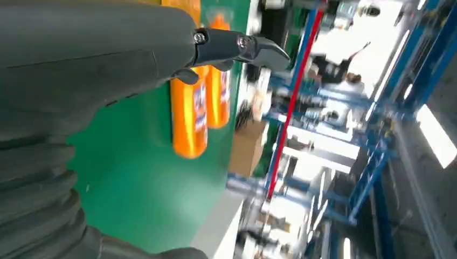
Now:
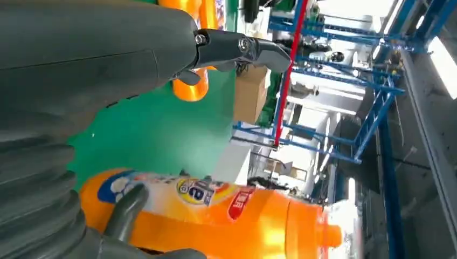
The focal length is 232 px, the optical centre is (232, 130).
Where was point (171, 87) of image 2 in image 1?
[171, 141]
